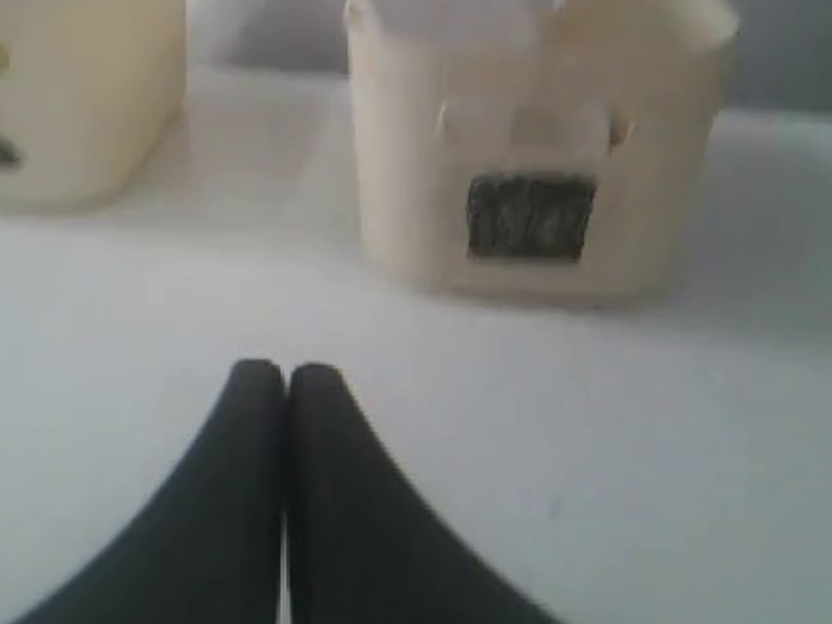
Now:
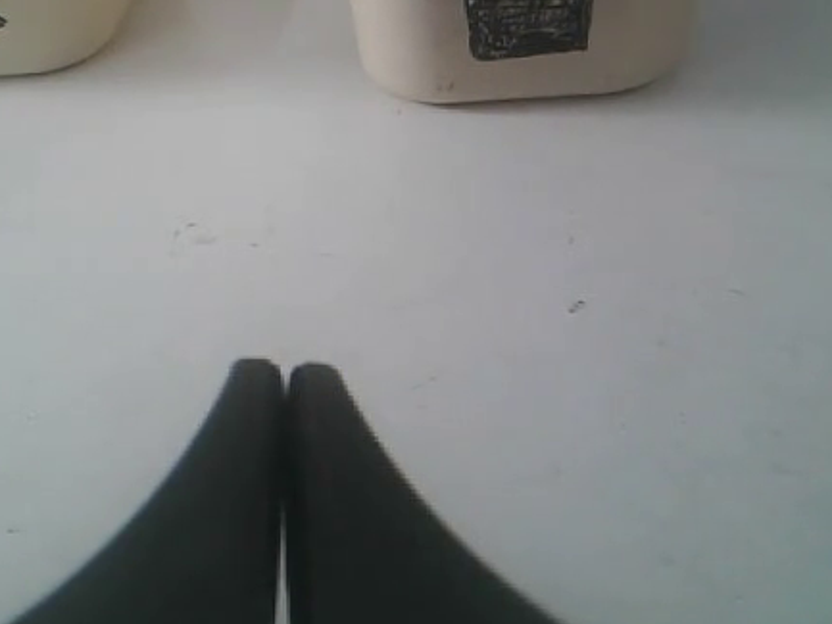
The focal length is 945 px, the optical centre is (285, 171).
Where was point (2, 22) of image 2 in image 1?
[22, 160]
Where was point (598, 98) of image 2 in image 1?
[584, 317]
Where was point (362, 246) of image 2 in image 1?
hidden
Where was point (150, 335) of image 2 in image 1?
[129, 509]
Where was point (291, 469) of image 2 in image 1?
on the gripper
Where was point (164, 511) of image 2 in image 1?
on the gripper
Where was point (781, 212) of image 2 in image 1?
[753, 459]
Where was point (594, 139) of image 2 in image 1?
[578, 358]
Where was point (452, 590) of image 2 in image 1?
on the gripper
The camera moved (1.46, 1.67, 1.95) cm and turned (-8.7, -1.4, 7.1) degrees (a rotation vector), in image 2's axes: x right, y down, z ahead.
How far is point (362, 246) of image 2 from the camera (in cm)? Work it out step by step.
Match in image 1: hidden, so can't triangulate
Depth by eye ≈ 39.6 cm
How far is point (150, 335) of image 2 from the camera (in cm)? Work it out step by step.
Match in image 1: (129, 509)
Lens distortion: small
With the camera's turn undone = (129, 509) rotated by (8.7, 1.4, -7.1) degrees = (191, 368)
Parallax in x = 191 - 150 = 41 px
Pixels from centre = 191 - 285 = -94 px
Depth = (focal length * move right - pixels from centre * move ahead) / parallax = (945 * 1.46 - (-94) * 1.95) / 41 = (1379.7 - (-183.3)) / 41 = 1563 / 41 = 38.1 cm
